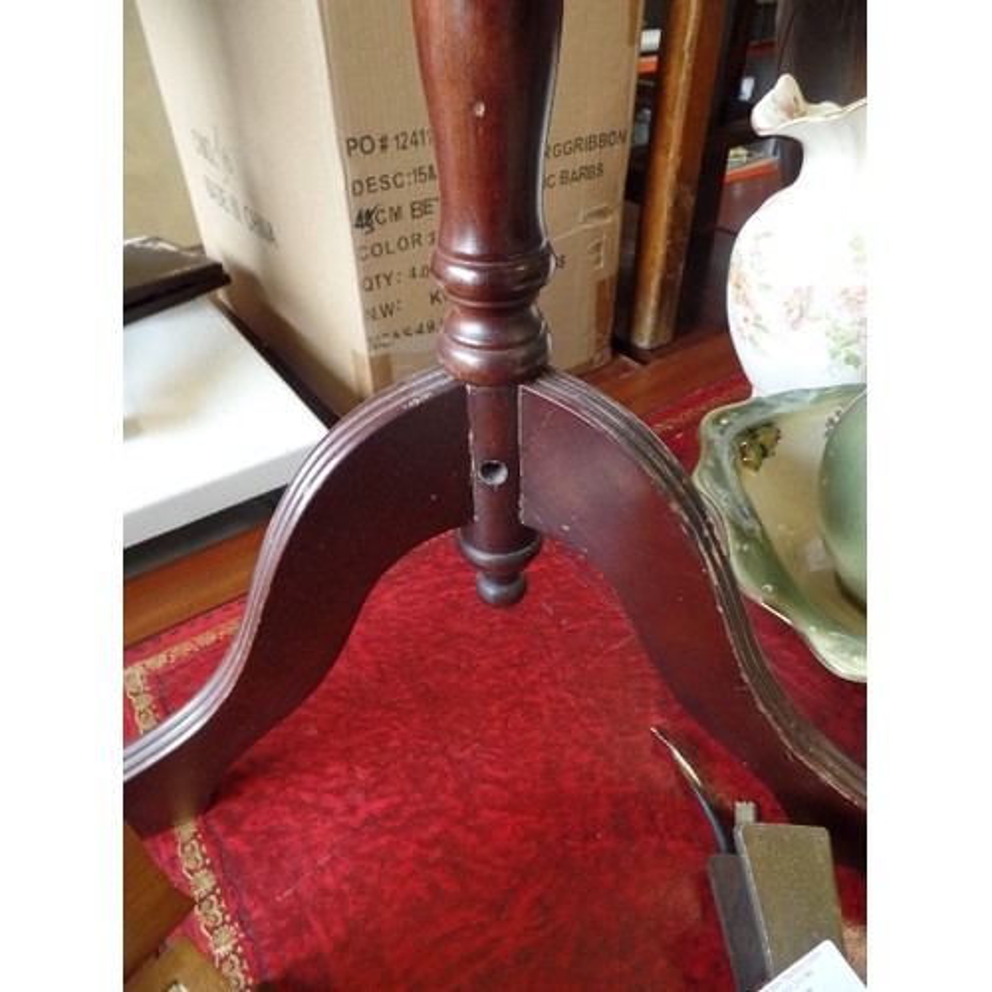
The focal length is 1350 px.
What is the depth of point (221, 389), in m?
1.332
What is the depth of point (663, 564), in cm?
89.4
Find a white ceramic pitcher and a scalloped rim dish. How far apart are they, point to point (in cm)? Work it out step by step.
White ceramic pitcher: at (806, 254), depth ≈ 112.5 cm
Scalloped rim dish: at (784, 516), depth ≈ 105.6 cm
Difference across the image ≈ 22.0 cm
Depth difference = 112.5 − 105.6 = 6.9 cm
Straight-line distance = √(difference across the image² + depth difference²) = √(22.0² + 6.9²) = 23.1 cm
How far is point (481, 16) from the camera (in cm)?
74.0
